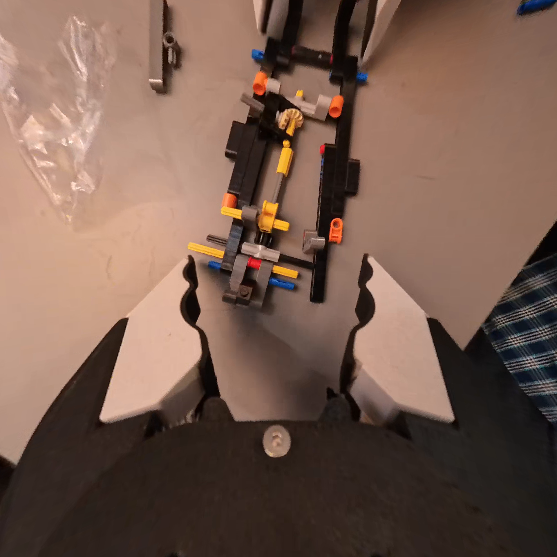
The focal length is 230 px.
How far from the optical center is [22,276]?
151 millimetres

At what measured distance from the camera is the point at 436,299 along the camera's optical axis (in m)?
0.16

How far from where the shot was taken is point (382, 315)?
0.09 meters

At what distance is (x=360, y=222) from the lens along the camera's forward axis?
0.520ft

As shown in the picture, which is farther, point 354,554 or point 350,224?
point 350,224

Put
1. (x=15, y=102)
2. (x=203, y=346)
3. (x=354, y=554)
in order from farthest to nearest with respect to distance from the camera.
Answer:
(x=15, y=102), (x=203, y=346), (x=354, y=554)

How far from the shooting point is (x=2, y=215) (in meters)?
0.15

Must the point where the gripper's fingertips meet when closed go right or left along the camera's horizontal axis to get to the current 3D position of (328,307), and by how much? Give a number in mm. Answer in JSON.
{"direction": "right", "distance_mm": 34}

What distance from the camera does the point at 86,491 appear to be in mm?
45

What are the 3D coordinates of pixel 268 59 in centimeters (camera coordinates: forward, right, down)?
(14.6, -0.6, -13.6)

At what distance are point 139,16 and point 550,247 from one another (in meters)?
0.36

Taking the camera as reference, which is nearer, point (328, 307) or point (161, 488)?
point (161, 488)

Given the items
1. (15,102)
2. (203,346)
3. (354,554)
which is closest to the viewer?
(354,554)

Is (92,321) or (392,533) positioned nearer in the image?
(392,533)

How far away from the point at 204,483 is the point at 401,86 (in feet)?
0.73

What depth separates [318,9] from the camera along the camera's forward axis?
153 millimetres

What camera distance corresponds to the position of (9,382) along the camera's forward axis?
15.3 centimetres

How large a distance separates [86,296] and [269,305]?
12.0 centimetres

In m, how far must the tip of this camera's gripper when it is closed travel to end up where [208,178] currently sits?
0.07

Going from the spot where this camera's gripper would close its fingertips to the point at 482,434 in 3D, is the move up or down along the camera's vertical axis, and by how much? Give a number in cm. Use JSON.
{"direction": "down", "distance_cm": 5.1}

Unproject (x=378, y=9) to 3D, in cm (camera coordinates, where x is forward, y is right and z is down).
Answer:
(12.4, 5.3, -14.3)

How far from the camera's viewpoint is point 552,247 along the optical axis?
20.7 centimetres

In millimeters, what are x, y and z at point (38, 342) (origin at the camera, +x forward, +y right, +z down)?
(153, -157, 42)

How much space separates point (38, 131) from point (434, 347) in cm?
24.4

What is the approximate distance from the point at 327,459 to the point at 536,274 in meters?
0.28

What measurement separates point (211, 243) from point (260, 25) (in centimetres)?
13.3

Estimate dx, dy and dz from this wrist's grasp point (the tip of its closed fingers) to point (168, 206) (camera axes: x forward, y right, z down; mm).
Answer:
(2, -72, -32)
